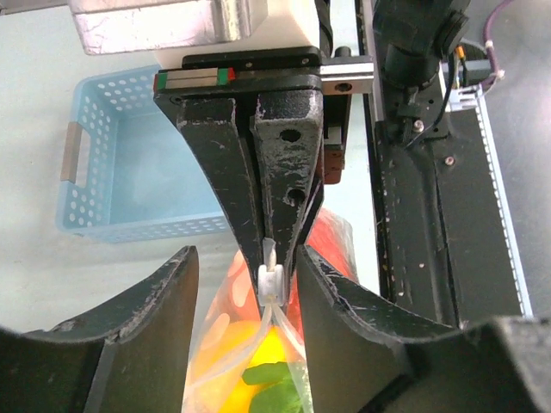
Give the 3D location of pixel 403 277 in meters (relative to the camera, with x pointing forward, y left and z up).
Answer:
(0.405, -0.136, -0.076)

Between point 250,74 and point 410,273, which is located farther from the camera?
point 410,273

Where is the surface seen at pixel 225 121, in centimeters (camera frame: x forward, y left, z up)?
(12.6, 1.7, 2.9)

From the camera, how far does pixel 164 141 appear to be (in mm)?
510

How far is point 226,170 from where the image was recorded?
146mm

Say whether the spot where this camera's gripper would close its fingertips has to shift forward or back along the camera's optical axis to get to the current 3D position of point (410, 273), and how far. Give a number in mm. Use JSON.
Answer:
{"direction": "forward", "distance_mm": 257}

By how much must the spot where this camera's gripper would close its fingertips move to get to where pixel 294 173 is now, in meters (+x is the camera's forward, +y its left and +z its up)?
(-0.005, -0.019, 0.032)

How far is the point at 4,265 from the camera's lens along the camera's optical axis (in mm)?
478

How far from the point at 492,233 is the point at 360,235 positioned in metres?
0.135

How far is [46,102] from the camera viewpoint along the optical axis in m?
0.573

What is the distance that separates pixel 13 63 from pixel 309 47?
0.709 m

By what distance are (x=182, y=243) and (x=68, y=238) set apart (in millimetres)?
166

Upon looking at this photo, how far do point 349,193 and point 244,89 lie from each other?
0.340 meters

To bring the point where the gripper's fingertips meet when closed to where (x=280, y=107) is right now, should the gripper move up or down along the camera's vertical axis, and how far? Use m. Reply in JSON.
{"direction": "up", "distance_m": 0.052}

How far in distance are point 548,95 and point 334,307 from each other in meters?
0.509

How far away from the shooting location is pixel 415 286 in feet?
1.314

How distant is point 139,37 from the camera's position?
0.092 meters

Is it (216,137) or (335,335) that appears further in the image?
(216,137)

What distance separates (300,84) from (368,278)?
32.7cm

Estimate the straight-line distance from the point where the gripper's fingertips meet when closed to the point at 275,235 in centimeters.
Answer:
2.1

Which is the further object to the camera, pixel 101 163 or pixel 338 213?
pixel 101 163

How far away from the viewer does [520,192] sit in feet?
1.388

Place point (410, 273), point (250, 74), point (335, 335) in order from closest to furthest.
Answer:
point (335, 335), point (250, 74), point (410, 273)

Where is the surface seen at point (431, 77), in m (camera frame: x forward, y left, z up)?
(0.461, -0.188, 0.156)

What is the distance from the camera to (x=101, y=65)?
0.582 meters

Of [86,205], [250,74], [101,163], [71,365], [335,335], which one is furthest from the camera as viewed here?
[101,163]

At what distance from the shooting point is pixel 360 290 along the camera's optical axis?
0.099m
